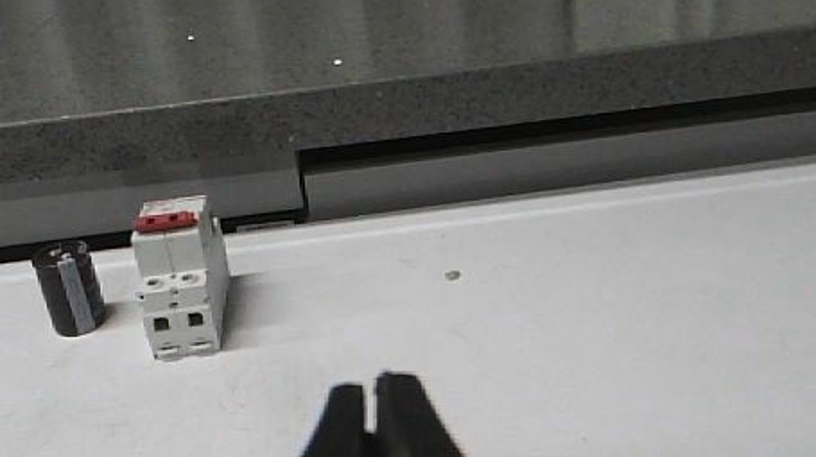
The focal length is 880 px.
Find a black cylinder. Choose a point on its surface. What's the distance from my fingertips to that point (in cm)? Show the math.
Where the fingertips would meet: pixel (389, 449), depth ~ 11.7 cm
Black cylinder: pixel (63, 267), depth ~ 47.4 cm
Ahead = object depth - fingertip depth = 47.4 - 11.7 = 35.7 cm
Right of the fingertips ~ -16.5 cm
Down from the fingertips ~ 0.1 cm
Straight-line distance = sqrt(ahead**2 + right**2 + down**2) = sqrt(35.7**2 + (-16.5)**2 + 0.1**2) = 39.3 cm
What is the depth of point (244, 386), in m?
0.43
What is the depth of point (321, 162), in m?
0.57
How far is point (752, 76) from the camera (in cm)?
53.7
